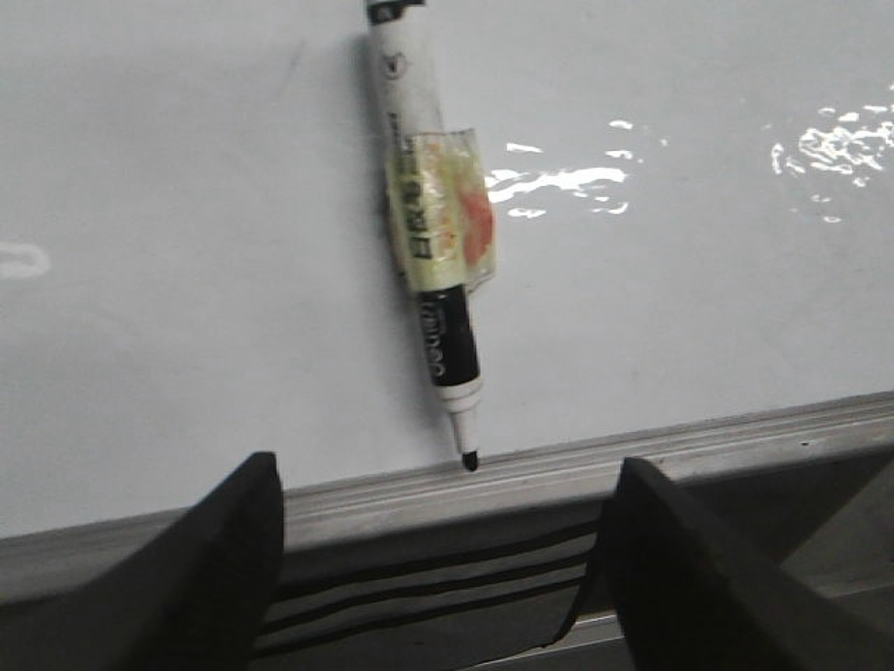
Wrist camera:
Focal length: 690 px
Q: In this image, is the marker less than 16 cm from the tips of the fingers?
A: Yep
